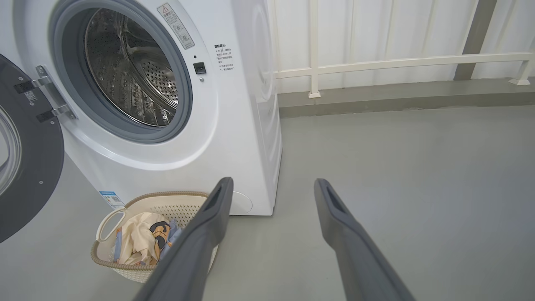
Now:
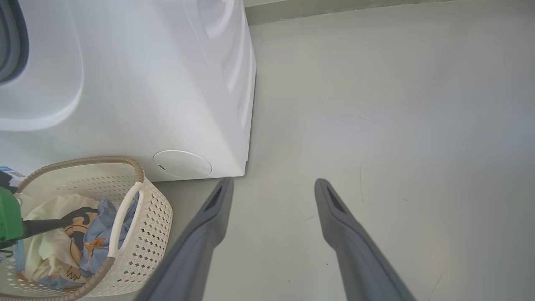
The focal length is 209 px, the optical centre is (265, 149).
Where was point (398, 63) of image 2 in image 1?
[383, 151]
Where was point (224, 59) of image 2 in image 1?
[269, 142]
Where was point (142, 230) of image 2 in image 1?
hidden
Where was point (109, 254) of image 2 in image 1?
hidden
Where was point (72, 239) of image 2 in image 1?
[156, 240]
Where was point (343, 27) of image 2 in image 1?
[345, 125]
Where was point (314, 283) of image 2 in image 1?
[317, 289]
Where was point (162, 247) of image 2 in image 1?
[212, 257]
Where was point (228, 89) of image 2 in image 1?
[269, 158]
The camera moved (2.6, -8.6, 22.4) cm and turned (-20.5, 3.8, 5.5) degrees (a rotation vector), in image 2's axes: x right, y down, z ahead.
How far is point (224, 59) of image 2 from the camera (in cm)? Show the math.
Match in image 1: (269, 142)
Lens distortion: small
With the camera's turn undone = (269, 142) rotated by (20.5, -3.8, -5.5) degrees = (250, 63)
Disparity in x = 250 - 224 = 26 px
Pixels from centre = 250 - 265 = -15 px
Depth = (focal length * move right - pixels from centre * move ahead) / disparity = (209 * 2.6 - (-15) * 22.4) / 26 = (543.4 - (-336)) / 26 = 879.4 / 26 = 33.8 cm
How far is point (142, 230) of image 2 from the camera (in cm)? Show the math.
Match in image 1: hidden, so can't triangulate
Depth: about 31.4 cm
